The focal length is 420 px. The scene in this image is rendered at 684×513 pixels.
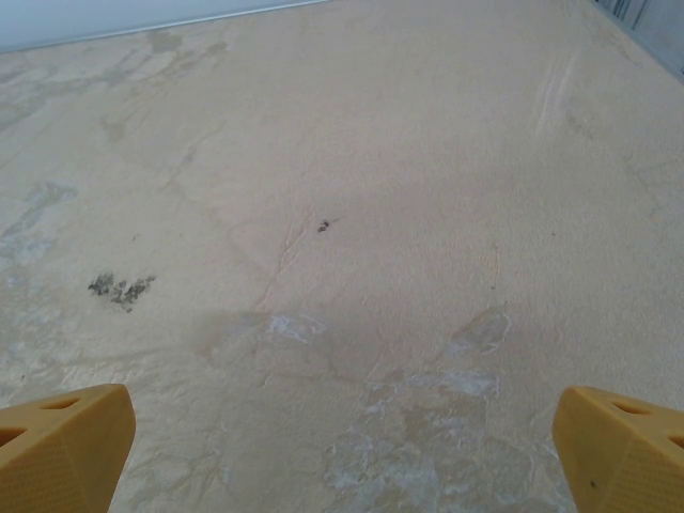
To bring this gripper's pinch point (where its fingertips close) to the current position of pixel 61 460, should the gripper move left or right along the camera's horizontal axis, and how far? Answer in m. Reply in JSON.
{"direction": "left", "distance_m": 0.049}

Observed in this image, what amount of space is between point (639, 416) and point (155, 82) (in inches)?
12.93

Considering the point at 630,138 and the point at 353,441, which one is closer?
the point at 353,441

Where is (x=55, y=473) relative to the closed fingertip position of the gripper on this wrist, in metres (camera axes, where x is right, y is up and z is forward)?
(-0.049, -0.004, -0.022)

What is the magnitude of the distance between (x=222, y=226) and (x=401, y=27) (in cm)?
21.2

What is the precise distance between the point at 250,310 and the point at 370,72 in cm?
18.7

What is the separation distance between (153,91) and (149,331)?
0.193 meters

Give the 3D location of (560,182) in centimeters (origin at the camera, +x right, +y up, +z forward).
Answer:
(11.0, 3.6, 20.7)

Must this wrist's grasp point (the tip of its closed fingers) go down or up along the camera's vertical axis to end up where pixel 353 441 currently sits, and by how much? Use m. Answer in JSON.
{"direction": "down", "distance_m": 0.032}

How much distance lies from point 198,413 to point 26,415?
0.087 m

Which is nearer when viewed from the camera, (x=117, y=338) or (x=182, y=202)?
(x=117, y=338)

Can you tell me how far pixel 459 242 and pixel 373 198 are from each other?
49 millimetres

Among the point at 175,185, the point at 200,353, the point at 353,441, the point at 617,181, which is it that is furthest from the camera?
the point at 175,185

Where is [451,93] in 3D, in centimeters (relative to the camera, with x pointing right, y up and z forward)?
(6.9, 9.9, 25.8)

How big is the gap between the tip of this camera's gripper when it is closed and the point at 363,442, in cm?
6.1

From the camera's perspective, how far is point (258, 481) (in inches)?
5.58

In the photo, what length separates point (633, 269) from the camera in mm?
175

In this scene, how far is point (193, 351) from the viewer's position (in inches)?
6.80

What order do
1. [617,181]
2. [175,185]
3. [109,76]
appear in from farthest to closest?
[109,76] → [175,185] → [617,181]

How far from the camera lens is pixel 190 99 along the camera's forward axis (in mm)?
282

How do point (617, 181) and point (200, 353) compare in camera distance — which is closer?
point (200, 353)

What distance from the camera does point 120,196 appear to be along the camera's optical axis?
0.765ft

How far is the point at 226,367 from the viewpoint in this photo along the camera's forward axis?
0.549ft

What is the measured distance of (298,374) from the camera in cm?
16.3

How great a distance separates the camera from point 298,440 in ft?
0.486

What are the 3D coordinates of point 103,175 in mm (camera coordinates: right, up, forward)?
(-139, 46, 246)

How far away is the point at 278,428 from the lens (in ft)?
0.497
